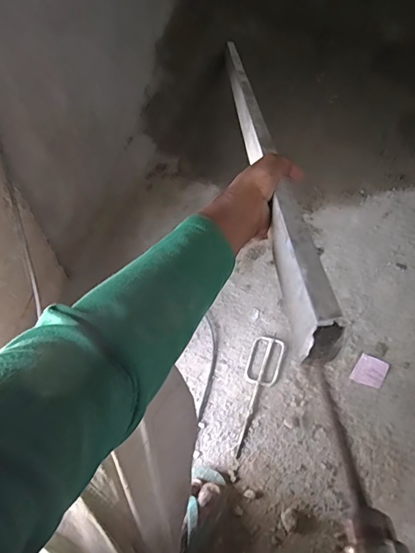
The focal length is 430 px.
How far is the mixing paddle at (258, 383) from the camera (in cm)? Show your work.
Opposite edges: (272, 336), (237, 460)
True size ≈ 24.3 cm
Size in the image = √((272 − 237)² + (460 − 336)²) = 129 px
Depth = focal length × true size / size in the image = 430 × 24.3 / 129 = 81.0 cm
